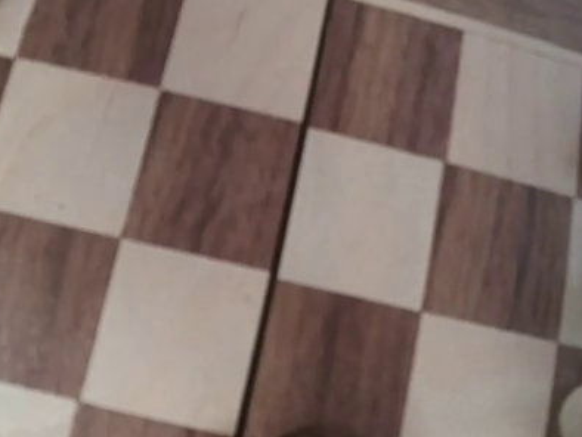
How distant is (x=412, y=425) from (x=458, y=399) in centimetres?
1.0

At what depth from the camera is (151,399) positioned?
0.130m

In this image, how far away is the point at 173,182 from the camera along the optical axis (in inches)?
5.52

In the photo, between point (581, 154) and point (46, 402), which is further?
point (581, 154)

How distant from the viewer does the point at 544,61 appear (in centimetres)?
16.1

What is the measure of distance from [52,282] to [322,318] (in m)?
0.050

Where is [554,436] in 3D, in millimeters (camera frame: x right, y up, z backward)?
(52, -42, -142)

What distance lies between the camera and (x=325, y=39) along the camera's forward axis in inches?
6.01

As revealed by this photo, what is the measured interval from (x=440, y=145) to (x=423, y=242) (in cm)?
2.1

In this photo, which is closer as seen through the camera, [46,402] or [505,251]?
[46,402]

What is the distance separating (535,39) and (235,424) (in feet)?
0.340

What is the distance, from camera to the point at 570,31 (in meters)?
0.164

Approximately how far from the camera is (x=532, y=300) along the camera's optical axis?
0.147 meters

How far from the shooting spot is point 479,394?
0.141 m

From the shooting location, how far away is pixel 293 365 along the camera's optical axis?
13.6cm

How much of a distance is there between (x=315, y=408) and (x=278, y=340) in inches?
0.55

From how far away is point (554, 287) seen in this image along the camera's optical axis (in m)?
0.149

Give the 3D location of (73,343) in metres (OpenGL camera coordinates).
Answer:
(-0.039, -0.022, -0.130)

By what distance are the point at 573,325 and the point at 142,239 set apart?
87mm

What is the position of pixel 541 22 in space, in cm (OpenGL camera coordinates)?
(5.6, 4.3, -16.3)
